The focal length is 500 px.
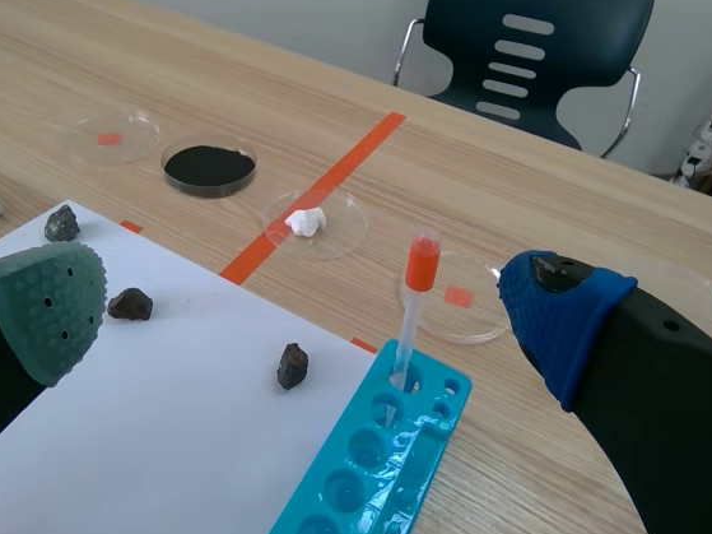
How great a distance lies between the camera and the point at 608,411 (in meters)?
0.087

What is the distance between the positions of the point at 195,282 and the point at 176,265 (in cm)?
2.4

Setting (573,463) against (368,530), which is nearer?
(368,530)

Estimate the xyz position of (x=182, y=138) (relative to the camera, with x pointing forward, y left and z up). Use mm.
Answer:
(503, 177, 132)

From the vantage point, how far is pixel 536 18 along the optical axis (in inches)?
41.61

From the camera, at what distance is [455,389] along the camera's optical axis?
0.858 feet

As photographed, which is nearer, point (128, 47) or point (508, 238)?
point (508, 238)

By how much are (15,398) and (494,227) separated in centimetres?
42.9

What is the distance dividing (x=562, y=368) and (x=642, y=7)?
1194 mm

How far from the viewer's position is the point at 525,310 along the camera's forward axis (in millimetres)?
108

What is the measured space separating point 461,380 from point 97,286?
19.9 cm

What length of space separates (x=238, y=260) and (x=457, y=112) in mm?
357

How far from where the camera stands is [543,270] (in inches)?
3.97

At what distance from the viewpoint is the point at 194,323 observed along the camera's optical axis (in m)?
0.350

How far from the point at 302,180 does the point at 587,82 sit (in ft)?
2.983

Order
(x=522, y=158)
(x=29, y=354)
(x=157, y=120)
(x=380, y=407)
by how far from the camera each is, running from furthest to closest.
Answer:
(x=522, y=158)
(x=157, y=120)
(x=380, y=407)
(x=29, y=354)

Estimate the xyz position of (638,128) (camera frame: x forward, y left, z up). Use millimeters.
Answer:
(1700, -975, 479)

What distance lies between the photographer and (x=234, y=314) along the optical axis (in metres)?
0.360

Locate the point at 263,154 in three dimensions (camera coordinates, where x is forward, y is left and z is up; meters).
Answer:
(0.501, 0.094, 0.113)

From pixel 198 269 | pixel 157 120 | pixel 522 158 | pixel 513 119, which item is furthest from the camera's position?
pixel 513 119

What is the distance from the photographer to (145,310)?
0.342 meters

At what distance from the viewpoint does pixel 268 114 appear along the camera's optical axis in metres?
0.555

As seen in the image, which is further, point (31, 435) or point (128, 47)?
point (128, 47)
